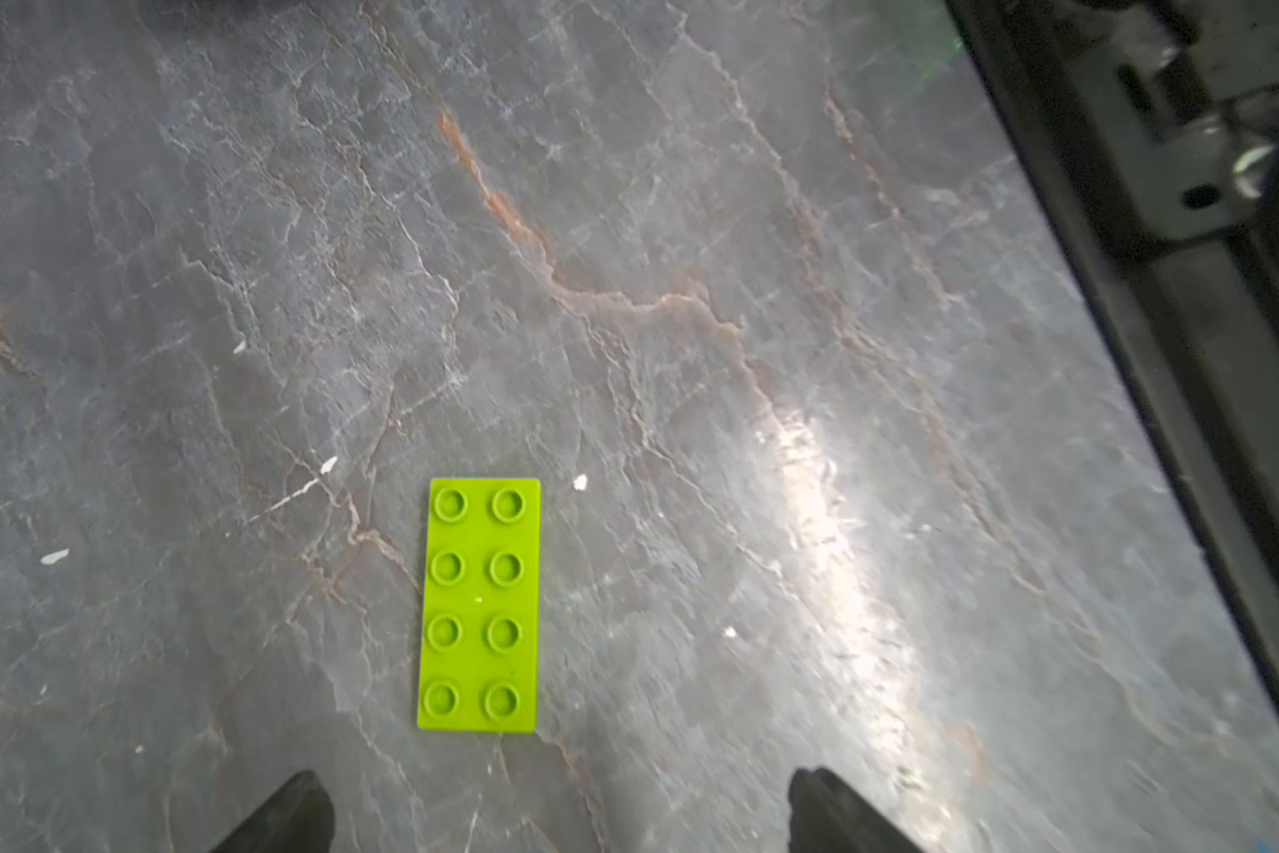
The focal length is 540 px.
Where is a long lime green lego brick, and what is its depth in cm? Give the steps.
Location: (486, 514)
Opposite edges: (425, 603), (537, 606)
Apparent size = sqrt((537 - 425)**2 + (606 - 603)**2) = 112 px
Physical size ~ 3.1 cm
Depth = focal length * physical size / apparent size = 540 * 3.1 / 112 = 14.9 cm
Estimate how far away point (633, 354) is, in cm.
16.6
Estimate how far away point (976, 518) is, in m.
0.152
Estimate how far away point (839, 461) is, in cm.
15.7
